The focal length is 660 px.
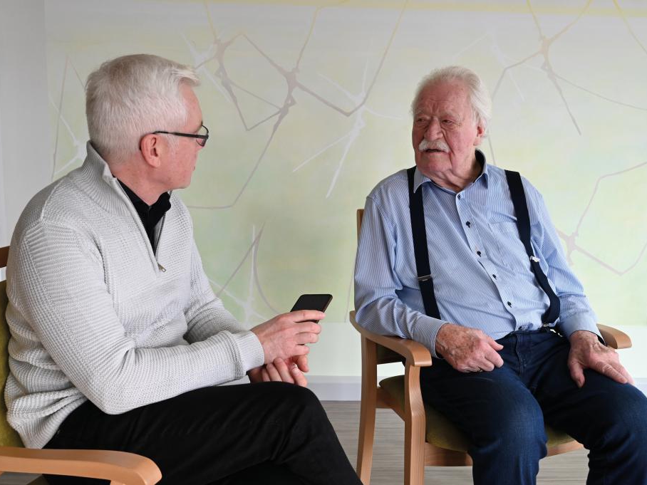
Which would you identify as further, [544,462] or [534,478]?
[544,462]

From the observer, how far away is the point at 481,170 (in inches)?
87.5

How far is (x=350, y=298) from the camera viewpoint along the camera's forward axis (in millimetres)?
3150

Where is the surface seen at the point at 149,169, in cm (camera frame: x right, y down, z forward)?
(-41, -17, 156)

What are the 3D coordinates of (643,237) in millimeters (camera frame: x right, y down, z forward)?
(1529, -24, 3166)

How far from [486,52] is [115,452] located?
2.49 m

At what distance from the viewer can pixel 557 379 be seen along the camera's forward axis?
192cm

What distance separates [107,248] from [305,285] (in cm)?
176

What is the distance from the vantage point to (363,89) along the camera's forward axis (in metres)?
3.02

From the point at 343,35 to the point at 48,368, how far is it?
6.91 ft

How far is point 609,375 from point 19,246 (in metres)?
1.55

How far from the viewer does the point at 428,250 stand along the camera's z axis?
2.10 meters

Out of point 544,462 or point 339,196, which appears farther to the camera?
point 339,196

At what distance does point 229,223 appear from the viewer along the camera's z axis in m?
3.08

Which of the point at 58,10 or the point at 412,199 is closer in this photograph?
the point at 412,199

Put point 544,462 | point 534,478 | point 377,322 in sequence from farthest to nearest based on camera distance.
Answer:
point 544,462 → point 377,322 → point 534,478

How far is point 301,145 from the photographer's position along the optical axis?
10.00 ft

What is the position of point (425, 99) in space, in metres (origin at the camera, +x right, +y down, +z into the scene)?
(0.34, -0.48, 2.20)

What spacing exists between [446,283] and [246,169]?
4.31ft

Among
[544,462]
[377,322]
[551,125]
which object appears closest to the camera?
[377,322]

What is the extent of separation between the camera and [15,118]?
294 cm

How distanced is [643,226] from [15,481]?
9.50 feet

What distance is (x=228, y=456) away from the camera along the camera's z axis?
4.45 ft
